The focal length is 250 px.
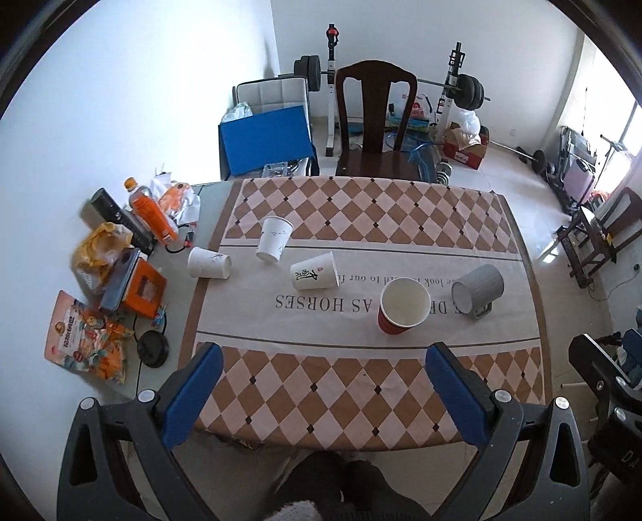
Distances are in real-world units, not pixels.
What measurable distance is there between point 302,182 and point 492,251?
0.58 metres

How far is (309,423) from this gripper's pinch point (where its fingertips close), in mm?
369

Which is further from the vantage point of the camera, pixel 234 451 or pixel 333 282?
pixel 234 451

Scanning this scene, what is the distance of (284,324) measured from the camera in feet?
1.64

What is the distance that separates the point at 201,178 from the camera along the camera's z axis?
940 millimetres

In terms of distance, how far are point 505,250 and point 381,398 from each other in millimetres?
527

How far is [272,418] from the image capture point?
0.41 metres

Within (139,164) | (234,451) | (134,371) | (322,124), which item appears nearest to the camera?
(134,371)

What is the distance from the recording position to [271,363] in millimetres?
462

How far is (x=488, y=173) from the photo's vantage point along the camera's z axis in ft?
5.89

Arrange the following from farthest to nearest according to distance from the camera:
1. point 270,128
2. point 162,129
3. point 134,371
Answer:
1. point 270,128
2. point 162,129
3. point 134,371

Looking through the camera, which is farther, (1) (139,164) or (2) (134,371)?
(1) (139,164)

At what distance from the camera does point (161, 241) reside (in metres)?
0.59

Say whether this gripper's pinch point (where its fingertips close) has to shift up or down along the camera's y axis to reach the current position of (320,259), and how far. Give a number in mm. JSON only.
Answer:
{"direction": "up", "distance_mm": 59}

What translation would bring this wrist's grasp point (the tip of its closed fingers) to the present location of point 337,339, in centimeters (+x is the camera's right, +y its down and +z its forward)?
(3.1, 10.1, 34.8)

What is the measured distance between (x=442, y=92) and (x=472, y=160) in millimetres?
671

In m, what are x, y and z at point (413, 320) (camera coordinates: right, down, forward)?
(0.164, 0.088, 0.416)

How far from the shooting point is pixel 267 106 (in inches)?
44.08

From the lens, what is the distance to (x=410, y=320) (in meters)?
0.42

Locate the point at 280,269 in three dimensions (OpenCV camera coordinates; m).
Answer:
(-0.094, -0.004, 0.561)

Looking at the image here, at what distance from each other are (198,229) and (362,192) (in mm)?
480

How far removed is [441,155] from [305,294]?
6.841ft

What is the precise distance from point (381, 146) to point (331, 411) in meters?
1.32

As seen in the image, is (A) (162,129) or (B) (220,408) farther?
(A) (162,129)

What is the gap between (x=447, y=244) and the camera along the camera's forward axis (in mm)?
570

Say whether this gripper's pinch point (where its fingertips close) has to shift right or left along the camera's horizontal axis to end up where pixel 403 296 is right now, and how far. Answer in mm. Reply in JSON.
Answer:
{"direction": "right", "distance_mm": 146}

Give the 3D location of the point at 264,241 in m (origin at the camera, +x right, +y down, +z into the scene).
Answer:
(-0.126, -0.066, 0.530)
